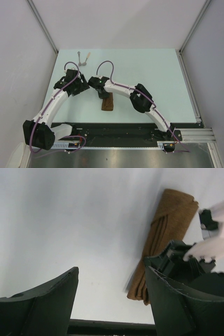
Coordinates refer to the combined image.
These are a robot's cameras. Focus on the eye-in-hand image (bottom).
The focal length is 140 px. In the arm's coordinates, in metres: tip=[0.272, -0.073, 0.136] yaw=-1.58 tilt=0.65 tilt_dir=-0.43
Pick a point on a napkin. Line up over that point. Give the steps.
Napkin: at (168, 224)
Spot straight below the gripper: (91, 243)
Offset right in the image ≈ 0.157 m
Offset up in the image ≈ 0.031 m
Image right, in the arm's axes = (cos(yaw), sin(yaw)) = (cos(-1.58), sin(-1.58)) = (-0.009, -1.000)
Image up, in the arm's axes = (-sin(yaw), cos(yaw)) = (1.000, -0.009)
Move = offset right × image right + offset up × image up = 0.157 × (-0.009, -1.000) + 0.031 × (1.000, -0.009) = (0.030, -0.157) m
Target = tip + move = (0.272, -0.073) + (0.030, -0.157) = (0.302, -0.230) m
Length of the move = √(0.030² + (-0.157)²) = 0.160 m
Lined up to begin with (within 0.02 m)? 0.160 ≥ 0.02, so no
